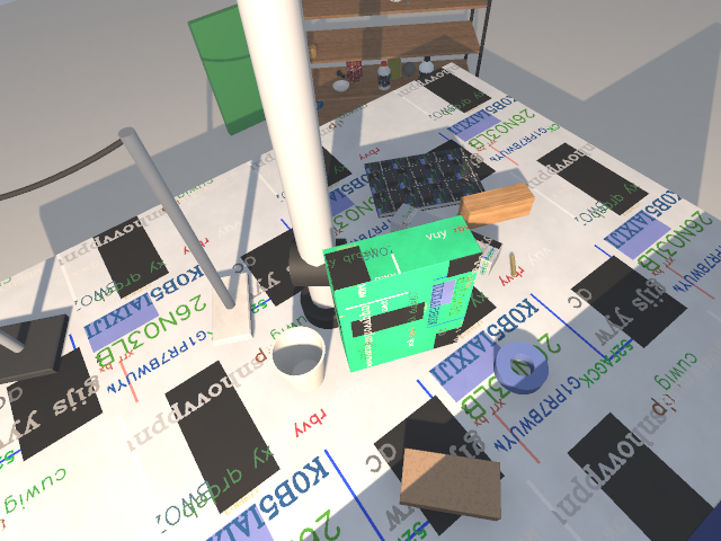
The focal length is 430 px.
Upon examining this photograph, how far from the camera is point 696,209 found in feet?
2.45

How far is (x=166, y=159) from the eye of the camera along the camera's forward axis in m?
2.23

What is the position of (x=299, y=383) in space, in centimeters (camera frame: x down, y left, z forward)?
(14.6, 7.9, 55.5)

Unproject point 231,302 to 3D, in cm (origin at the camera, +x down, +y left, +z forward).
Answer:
(4.9, 19.7, 65.8)

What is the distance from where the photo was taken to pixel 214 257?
0.75 m

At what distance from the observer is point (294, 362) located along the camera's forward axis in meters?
0.61

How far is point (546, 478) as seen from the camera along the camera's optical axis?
0.52m

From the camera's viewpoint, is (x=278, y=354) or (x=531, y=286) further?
(x=531, y=286)

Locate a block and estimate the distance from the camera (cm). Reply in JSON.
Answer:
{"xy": [496, 205], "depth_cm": 71.9}

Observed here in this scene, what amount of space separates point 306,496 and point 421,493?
0.14 meters

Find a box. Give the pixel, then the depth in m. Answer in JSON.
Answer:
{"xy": [402, 290], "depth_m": 0.469}

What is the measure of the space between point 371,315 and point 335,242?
0.11 meters

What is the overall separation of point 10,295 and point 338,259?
2.064ft

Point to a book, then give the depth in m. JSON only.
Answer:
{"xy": [423, 180], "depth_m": 0.810}

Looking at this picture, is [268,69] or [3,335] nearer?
[268,69]

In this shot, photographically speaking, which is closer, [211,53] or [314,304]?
[314,304]

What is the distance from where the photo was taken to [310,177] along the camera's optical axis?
17.53 inches

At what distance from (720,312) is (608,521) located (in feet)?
1.18

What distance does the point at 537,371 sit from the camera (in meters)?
0.58

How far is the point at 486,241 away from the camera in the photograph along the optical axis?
2.246ft
